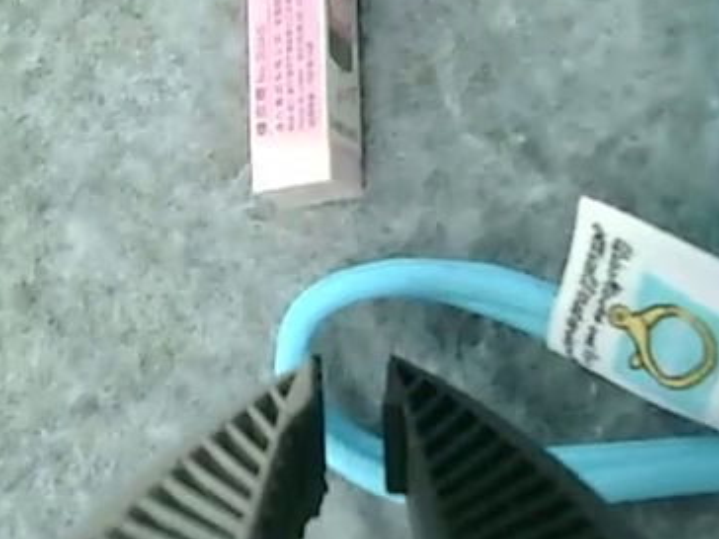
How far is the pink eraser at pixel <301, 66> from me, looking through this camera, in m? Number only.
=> 0.149
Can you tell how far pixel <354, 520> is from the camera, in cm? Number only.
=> 15.0
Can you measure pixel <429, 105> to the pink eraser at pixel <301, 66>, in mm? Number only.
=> 23
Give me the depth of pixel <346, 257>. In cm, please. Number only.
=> 15.6
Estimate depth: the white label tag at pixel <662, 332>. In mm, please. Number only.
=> 122
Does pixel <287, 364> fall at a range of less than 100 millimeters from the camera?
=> No.
